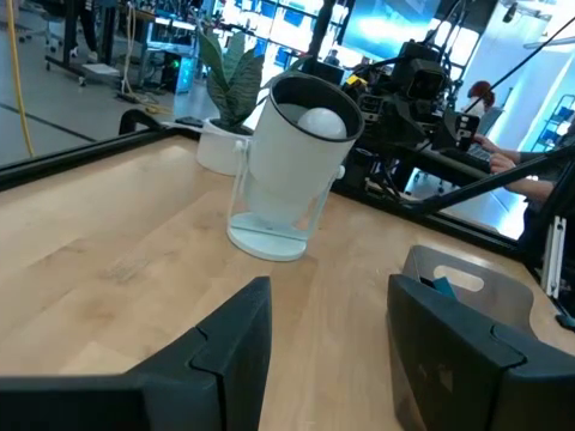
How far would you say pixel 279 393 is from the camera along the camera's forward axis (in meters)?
0.290

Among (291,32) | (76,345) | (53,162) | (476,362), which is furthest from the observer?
(291,32)

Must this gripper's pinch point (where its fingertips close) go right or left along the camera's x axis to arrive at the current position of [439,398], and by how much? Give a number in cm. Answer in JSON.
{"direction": "right", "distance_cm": 1.9}

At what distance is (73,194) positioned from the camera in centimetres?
45.7

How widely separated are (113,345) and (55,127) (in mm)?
3238

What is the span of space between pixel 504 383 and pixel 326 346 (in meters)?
0.311

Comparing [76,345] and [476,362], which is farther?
[76,345]

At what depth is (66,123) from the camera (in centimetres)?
308.8

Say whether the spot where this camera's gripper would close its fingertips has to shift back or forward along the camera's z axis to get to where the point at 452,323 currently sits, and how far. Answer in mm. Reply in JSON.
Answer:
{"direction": "back", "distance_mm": 36}

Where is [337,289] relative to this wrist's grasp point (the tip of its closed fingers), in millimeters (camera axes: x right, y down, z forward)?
(46, 65, 339)

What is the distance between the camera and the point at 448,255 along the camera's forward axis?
1.382 ft

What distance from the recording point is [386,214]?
73.4 cm

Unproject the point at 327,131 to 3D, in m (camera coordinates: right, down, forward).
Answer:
(0.042, -0.089, 0.408)

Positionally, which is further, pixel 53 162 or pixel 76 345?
pixel 53 162

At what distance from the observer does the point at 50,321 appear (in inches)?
11.23

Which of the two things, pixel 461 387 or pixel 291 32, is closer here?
pixel 461 387

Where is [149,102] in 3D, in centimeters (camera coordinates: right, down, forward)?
(-151.5, -124.0, 426.5)

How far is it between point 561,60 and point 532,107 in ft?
1.740

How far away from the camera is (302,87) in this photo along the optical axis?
443 mm

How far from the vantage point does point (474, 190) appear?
72.3 cm

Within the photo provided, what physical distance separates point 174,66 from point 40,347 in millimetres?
5136

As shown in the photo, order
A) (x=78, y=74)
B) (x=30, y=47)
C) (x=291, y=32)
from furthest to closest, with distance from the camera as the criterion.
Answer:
(x=30, y=47) > (x=78, y=74) > (x=291, y=32)

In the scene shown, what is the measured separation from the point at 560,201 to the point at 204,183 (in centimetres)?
62.3

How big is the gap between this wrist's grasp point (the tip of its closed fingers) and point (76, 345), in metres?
0.240

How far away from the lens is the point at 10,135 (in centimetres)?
261.1

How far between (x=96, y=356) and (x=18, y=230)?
6.94 inches

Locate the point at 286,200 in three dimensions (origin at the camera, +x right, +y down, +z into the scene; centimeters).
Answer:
(-0.1, -1.7, 43.4)
